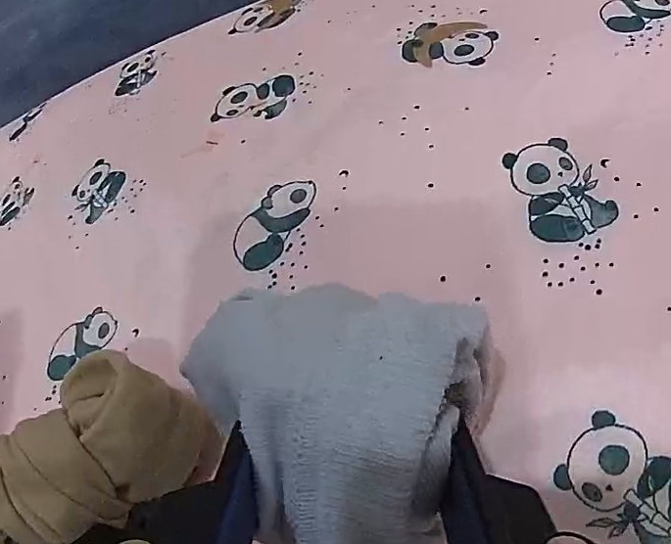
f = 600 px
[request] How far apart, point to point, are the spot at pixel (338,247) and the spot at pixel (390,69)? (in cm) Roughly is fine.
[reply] 7
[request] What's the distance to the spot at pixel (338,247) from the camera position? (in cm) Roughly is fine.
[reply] 17
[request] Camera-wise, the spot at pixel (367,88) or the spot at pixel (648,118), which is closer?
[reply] spot at pixel (648,118)
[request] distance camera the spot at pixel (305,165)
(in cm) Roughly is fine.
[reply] 19
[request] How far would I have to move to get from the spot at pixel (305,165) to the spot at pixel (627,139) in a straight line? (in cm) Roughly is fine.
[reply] 10
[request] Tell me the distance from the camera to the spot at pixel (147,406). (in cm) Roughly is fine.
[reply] 13
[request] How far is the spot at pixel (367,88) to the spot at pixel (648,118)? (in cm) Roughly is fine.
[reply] 9
